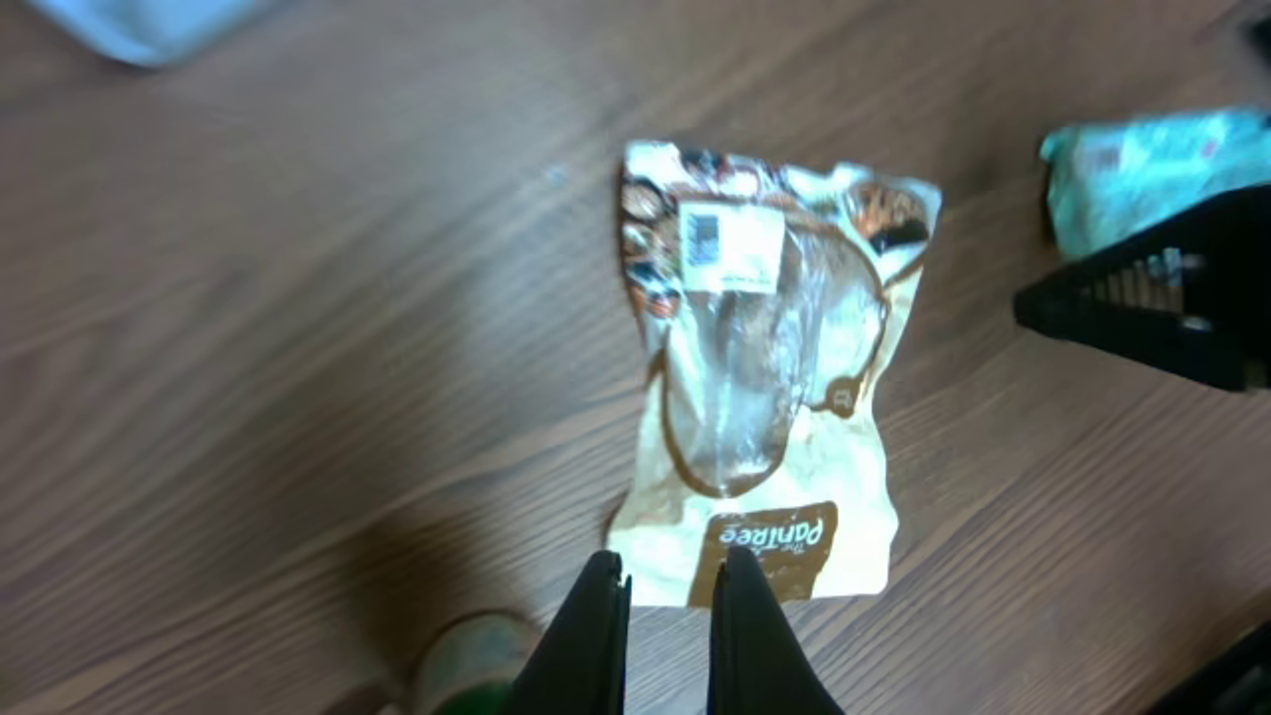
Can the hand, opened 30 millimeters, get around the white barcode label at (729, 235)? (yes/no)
No.
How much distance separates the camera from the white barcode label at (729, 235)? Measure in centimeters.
~29.4 centimeters.
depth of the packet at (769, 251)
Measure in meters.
~0.297 meters.
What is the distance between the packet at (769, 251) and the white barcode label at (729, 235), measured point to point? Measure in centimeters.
~2.0 centimeters.
